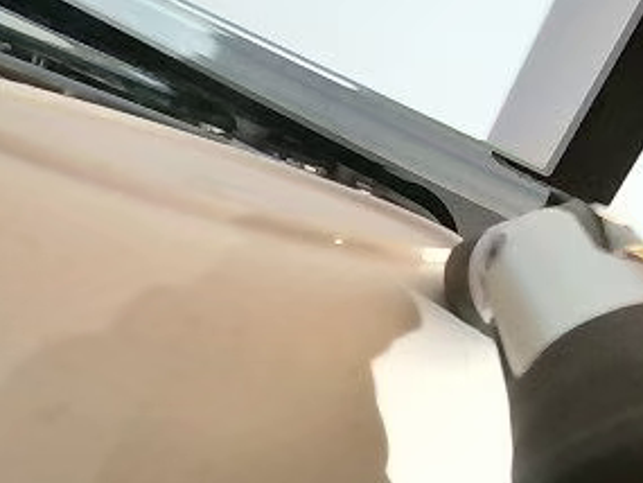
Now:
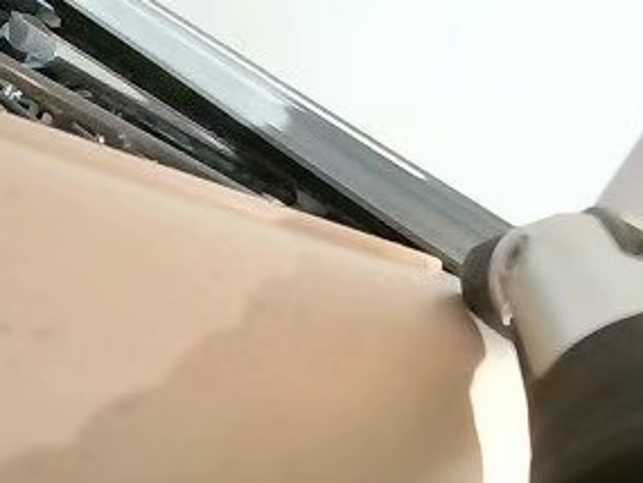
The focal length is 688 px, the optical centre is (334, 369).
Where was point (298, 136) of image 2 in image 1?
[229, 62]
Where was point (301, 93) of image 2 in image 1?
[223, 21]
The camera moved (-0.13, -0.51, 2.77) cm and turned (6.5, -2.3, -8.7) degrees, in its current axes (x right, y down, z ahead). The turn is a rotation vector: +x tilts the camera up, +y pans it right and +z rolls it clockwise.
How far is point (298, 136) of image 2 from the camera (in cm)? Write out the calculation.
In image 1: (229, 62)
Lens distortion: small
Corrected for the turn = (229, 62) rotated by (-6.5, 2.3, 8.7) degrees = (300, 143)
Parallax in y = 143 - 136 = 7 px, too small to triangulate
Depth ≈ 30.3 cm
